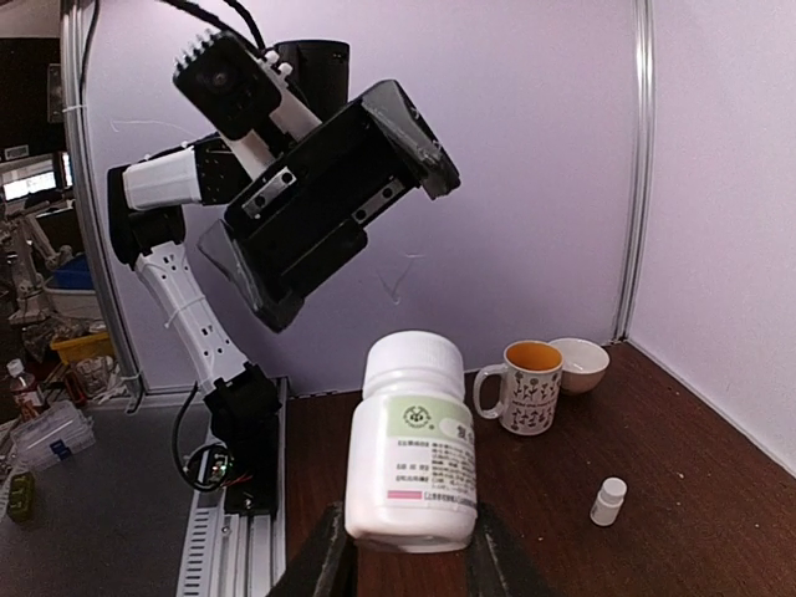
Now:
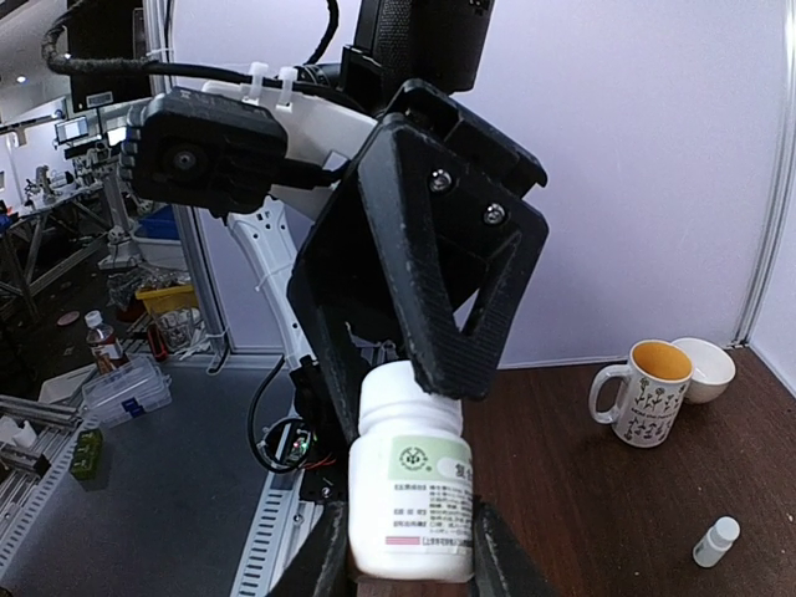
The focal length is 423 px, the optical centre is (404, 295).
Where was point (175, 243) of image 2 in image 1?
[87, 292]
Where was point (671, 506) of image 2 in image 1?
[563, 480]
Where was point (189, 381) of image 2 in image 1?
[110, 422]
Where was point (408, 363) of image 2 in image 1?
moved
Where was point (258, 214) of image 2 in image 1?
[164, 257]
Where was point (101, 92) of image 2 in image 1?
[18, 145]
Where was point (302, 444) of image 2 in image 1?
[221, 467]
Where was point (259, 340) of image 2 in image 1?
[169, 380]
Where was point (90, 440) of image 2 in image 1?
[23, 483]
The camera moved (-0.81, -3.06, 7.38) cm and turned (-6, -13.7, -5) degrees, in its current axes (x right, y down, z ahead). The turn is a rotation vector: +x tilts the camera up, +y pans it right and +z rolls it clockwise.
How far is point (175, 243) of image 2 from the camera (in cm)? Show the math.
Match in image 1: (87, 292)
Lens distortion: too large to triangulate
Estimated depth ≈ 77.7 cm
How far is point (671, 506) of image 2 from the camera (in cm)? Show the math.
Match in image 1: (563, 480)
Lens distortion: too large to triangulate
Estimated depth ≈ 38.6 cm
